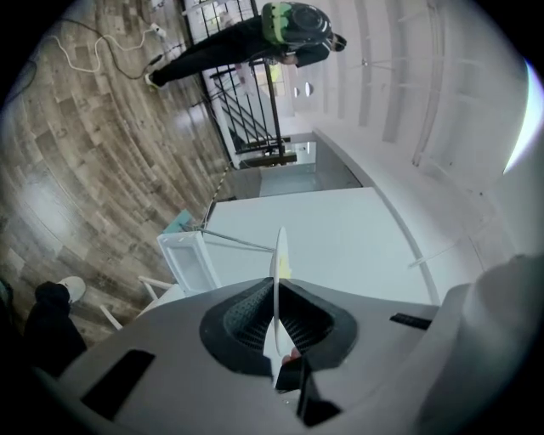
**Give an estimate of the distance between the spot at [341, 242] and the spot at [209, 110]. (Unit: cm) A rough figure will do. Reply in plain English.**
I get 255 centimeters.

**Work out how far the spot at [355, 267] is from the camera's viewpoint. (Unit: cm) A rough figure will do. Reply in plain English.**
83 centimeters.

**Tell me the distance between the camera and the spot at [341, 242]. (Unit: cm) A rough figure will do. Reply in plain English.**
Looks like 99 centimeters.

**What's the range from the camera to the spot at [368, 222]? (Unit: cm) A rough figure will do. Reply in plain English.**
Its depth is about 106 centimeters.

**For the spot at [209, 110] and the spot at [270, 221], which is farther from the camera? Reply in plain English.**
That would be the spot at [209, 110].

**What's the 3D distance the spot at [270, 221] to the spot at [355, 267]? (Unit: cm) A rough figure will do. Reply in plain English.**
Looks like 84 centimeters.

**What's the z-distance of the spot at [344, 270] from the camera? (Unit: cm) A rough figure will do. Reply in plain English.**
Around 84 centimeters.

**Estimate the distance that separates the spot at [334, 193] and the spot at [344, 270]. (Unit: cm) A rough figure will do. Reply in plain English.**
Just about 88 centimeters.

